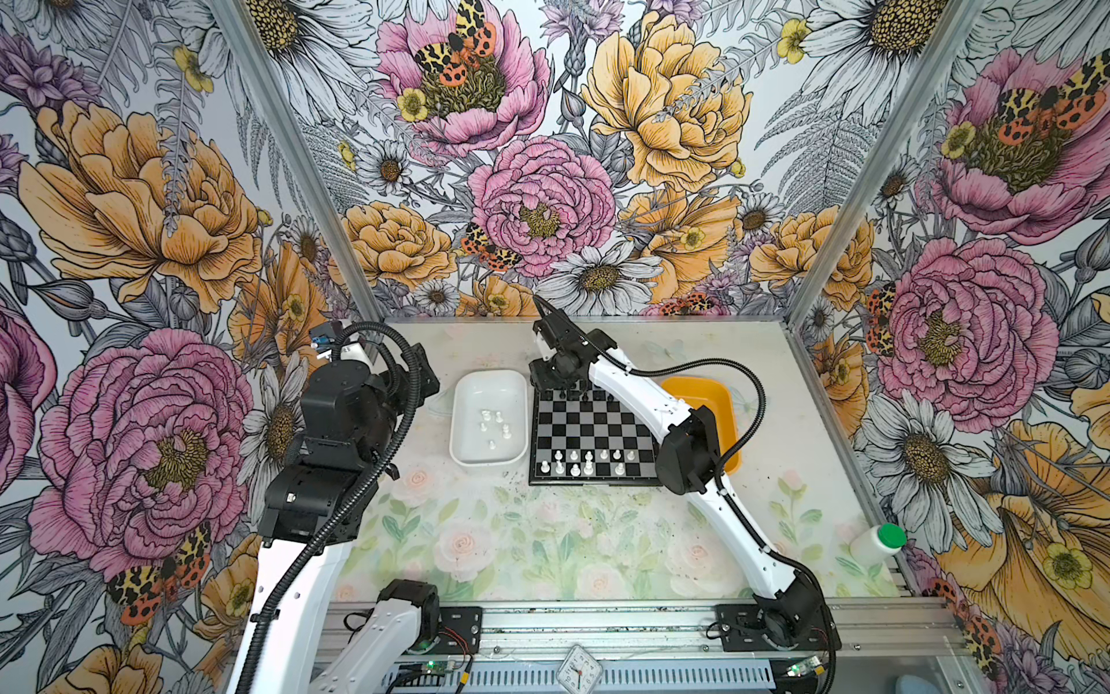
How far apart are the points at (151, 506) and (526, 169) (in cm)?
86.0
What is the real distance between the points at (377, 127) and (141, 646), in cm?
92.4
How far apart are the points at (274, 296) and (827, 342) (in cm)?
128.0
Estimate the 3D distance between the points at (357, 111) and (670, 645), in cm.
114.9
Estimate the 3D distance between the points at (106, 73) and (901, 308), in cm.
132.2
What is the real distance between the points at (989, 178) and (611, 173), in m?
0.651
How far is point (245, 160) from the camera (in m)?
0.782
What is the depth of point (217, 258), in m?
0.713
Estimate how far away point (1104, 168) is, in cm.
56.1
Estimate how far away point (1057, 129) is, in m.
0.612
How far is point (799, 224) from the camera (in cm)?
106.9
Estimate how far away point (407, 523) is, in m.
0.874
